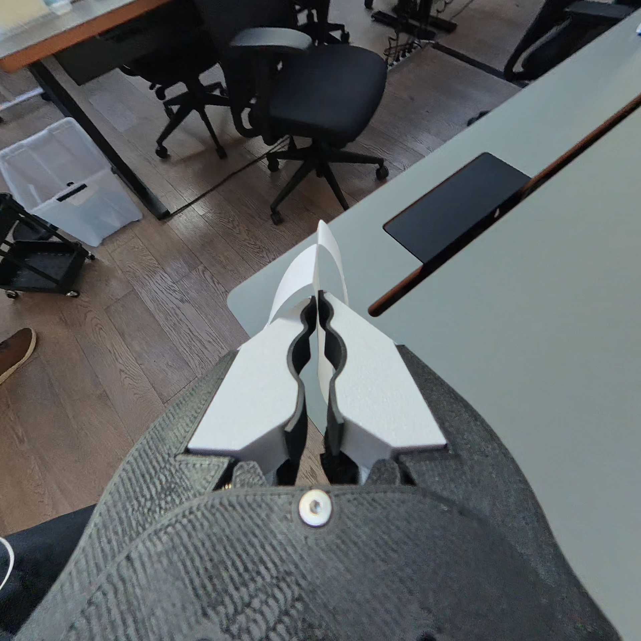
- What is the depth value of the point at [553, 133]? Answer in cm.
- 48.7 cm.
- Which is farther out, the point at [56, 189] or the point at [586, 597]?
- The point at [56, 189].
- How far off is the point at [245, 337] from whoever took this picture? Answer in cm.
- 119.8 cm.
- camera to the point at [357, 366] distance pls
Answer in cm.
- 8.8 cm.
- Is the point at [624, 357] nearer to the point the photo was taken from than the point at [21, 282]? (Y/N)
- Y.
